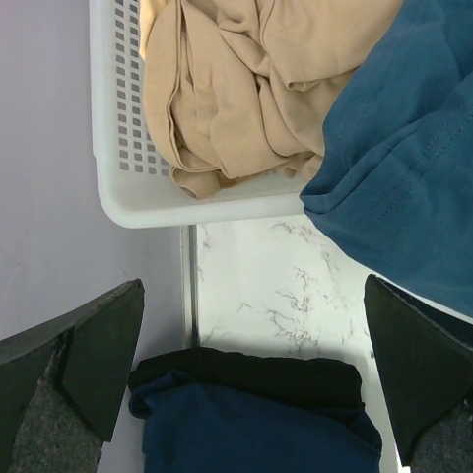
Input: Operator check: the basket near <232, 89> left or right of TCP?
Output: left
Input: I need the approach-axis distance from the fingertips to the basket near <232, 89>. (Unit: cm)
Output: 19.3
